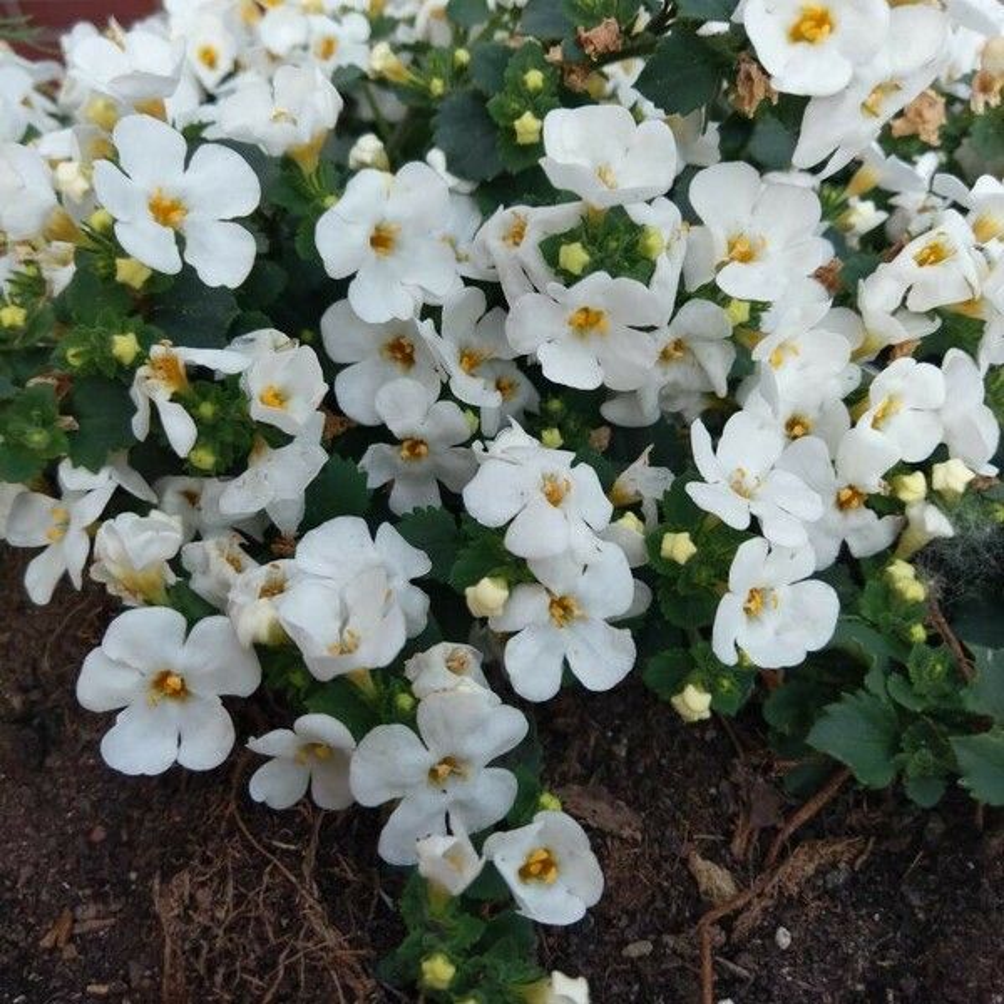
A ruler laid along the wood chip @ (601, 810) would read about 12 mm.
To fit around the white flower @ (166, 690), the fingers should spread 21 mm.
Measured across, the green leaf @ (860, 737) comes to 12 mm.
A straight line from the wood chip @ (601, 810) to the green leaf @ (860, 737) would be 36 mm long.
